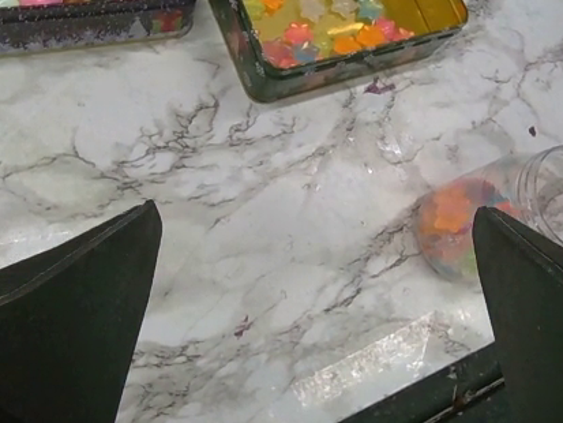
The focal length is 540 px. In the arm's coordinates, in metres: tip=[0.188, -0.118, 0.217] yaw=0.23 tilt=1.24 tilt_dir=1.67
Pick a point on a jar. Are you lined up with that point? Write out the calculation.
Jar: pixel (560, 191)
Where the gripper would land if lowered vertically: (213, 288)
Offset right in the image ~ 0.282 m
Offset up in the image ~ 0.086 m
Image right, in the arm's axes = (cos(yaw), sin(yaw)) = (cos(0.23), sin(0.23)) = (0.974, 0.228)
Image up, in the arm's axes = (-sin(yaw), cos(yaw)) = (-0.228, 0.974)
Move = offset right * image right + offset up * image up = 0.282 * (0.974, 0.228) + 0.086 * (-0.228, 0.974) = (0.255, 0.148) m
Target = tip + move = (0.188, -0.118) + (0.255, 0.148) = (0.443, 0.030) m
Distance to move = sqrt(0.255**2 + 0.148**2) = 0.295 m
Lined up (within 0.02 m)? 0.295 >= 0.02, so no
